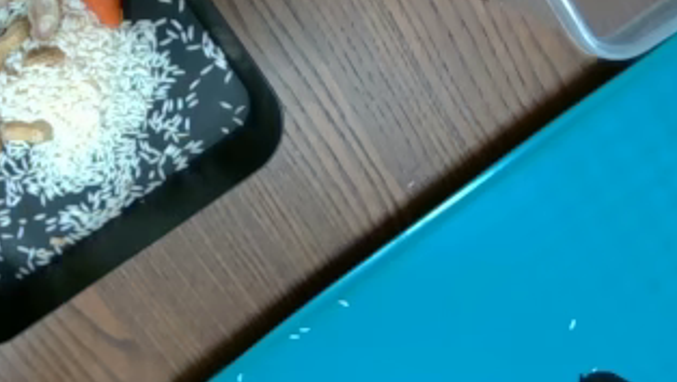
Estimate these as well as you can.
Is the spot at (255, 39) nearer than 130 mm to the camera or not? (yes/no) No
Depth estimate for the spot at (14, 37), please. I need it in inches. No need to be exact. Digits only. 12
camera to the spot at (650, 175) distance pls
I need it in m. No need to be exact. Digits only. 0.40
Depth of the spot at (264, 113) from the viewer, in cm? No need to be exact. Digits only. 33
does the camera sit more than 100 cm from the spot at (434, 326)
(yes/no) No
